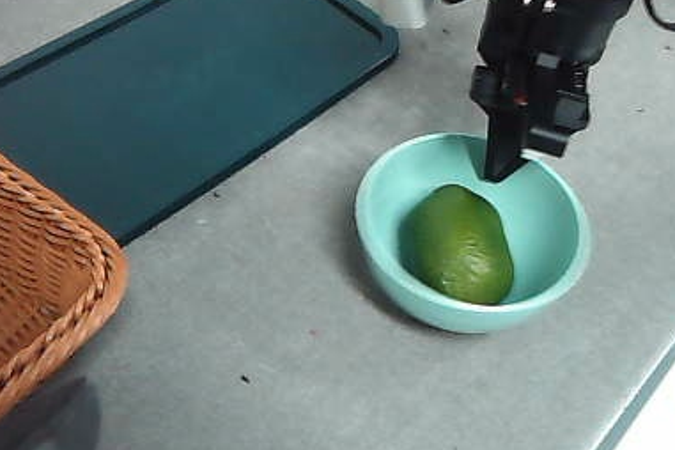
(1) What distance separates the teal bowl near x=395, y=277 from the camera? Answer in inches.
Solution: About 16.1 in
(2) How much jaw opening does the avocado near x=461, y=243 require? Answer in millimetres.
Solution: About 51 mm
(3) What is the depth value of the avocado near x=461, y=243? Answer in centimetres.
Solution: About 42.3 cm
